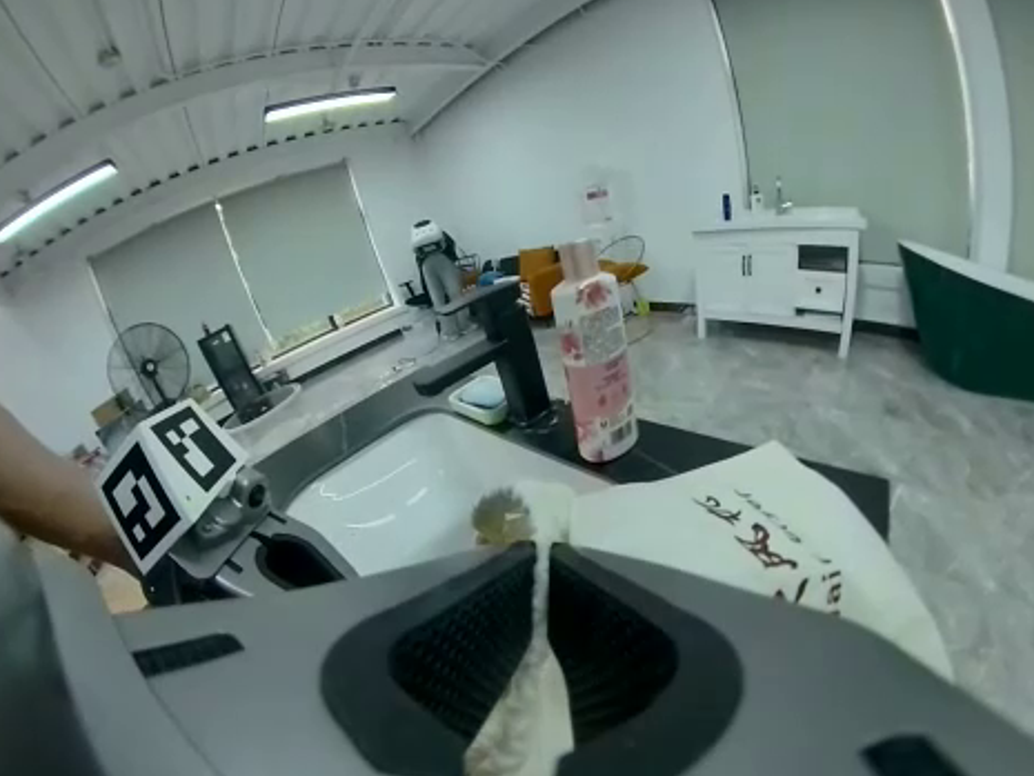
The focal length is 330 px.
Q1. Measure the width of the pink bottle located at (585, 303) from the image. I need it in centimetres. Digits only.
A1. 5.8

